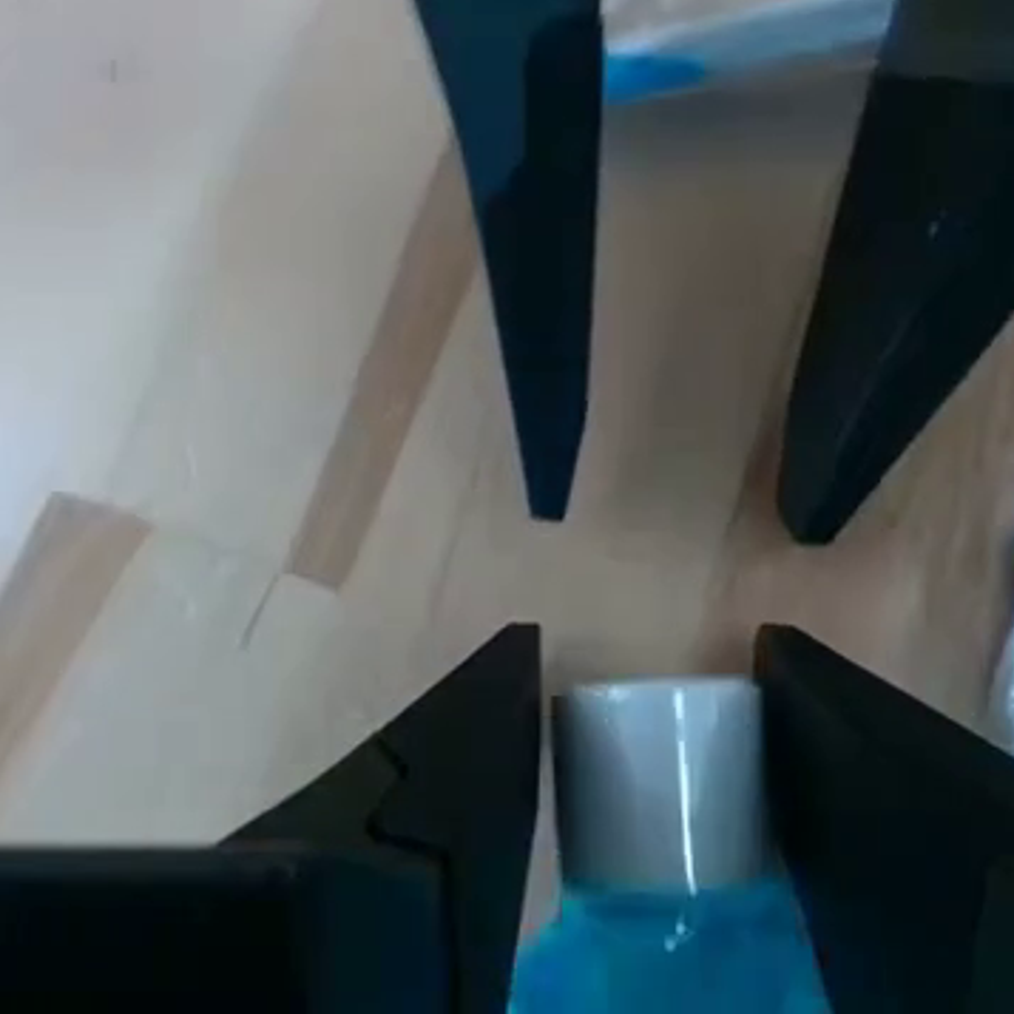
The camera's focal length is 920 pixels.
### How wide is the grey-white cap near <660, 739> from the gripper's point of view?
2.0cm.

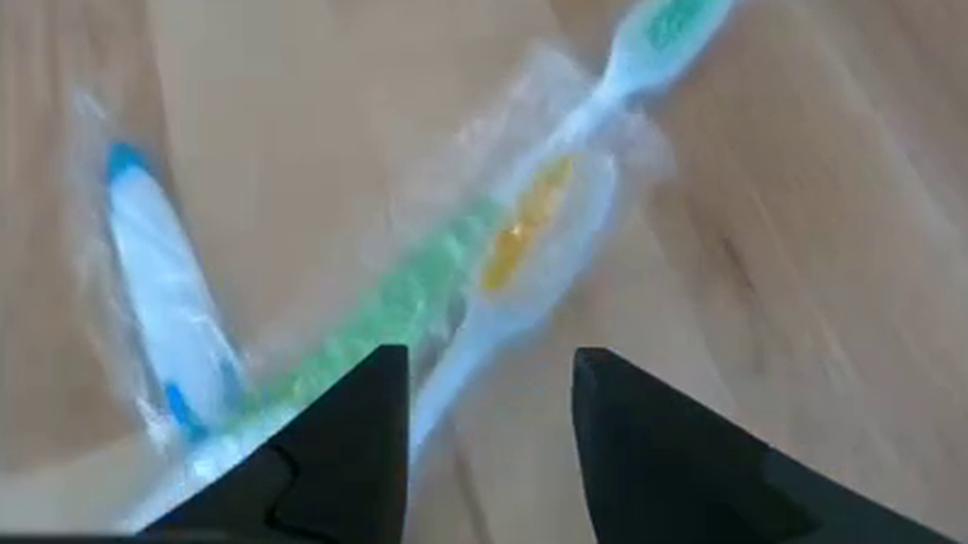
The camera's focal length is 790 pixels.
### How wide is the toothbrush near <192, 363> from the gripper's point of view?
1.5cm.

